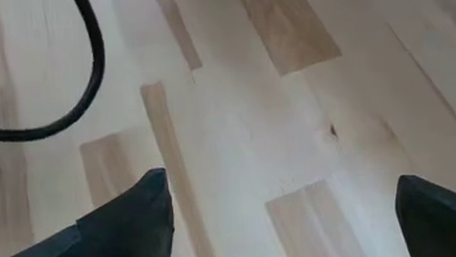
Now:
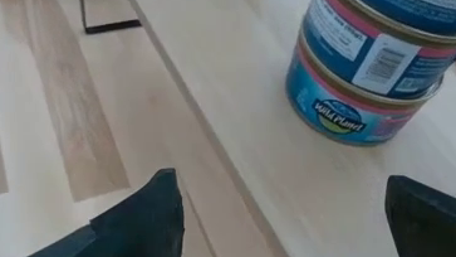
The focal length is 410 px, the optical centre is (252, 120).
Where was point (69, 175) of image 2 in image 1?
[266, 46]
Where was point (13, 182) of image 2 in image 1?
[204, 54]
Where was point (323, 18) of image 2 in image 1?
out of view
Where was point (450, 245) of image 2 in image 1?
on the gripper
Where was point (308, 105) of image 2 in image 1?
out of view
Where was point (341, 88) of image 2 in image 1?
out of view
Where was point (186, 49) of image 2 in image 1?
out of view
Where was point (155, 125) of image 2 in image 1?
out of view
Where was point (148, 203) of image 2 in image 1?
on the gripper
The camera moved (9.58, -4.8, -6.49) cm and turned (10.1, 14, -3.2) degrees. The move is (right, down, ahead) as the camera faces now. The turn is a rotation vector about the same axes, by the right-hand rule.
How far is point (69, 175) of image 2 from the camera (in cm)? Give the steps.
Same point in image 1: (266, 46)
Lens distortion: small
Without the rotation = (266, 46) rotated by (-10.1, -14, 3.2) degrees = (167, 117)
Parallax in x = 167 − 69 = 98 px
Pixels from centre = 167 − 252 = -85 px
Depth = (focal length × move right − pixels from centre × move ahead) / parallax = (410 × 9.58 − (-85) × (-6.49)) / 98 = (3927.8 − 551.65) / 98 = 3376.15 / 98 = 34.5 cm
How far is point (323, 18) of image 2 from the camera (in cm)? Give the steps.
Same point in image 1: out of view, so can't triangulate
Estimated depth ≈ 19.7 cm
